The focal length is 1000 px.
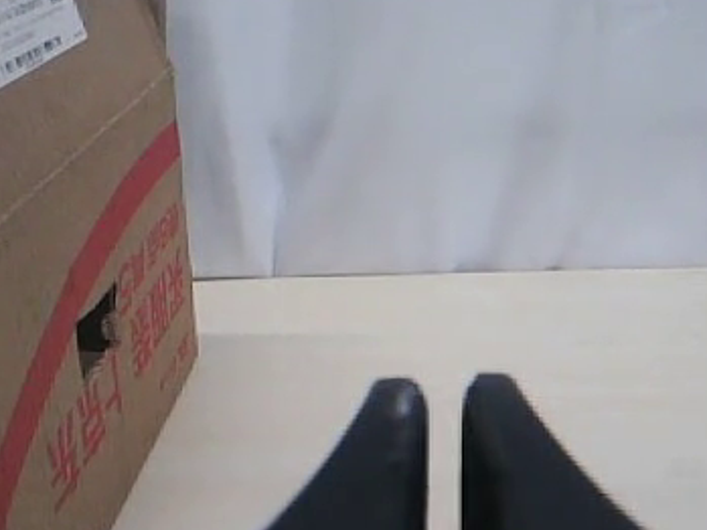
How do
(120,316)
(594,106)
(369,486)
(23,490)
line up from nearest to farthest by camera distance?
(369,486)
(23,490)
(120,316)
(594,106)

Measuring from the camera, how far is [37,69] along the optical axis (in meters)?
0.390

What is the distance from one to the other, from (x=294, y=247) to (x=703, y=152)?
11.66 inches

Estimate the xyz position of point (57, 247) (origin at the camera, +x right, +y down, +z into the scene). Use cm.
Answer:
(-11.4, -0.7, 39.6)

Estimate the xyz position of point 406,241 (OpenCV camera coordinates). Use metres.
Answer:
(0.038, -0.017, 0.716)

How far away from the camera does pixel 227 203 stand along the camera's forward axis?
0.695m

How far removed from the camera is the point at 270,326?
654 mm

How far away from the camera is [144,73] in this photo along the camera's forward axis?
1.624 feet

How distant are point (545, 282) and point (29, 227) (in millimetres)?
419

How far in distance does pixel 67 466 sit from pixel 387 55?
0.353 meters

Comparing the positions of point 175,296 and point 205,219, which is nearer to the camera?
point 175,296

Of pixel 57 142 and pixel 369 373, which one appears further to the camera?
pixel 369 373

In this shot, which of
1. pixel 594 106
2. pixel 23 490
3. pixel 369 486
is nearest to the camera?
pixel 369 486

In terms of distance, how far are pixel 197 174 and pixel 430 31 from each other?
18.6 cm

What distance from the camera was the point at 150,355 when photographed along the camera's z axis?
0.521 metres

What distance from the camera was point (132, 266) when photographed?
19.05 inches

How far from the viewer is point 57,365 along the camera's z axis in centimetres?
40.2

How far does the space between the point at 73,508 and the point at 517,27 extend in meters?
0.405

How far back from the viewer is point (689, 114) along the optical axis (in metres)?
0.671

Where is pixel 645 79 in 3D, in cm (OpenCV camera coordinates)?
(19.7, -12.5, 66.1)

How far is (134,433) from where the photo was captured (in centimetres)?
50.0

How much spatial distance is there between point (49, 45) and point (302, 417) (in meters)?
0.247

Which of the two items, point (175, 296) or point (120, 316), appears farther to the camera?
point (175, 296)
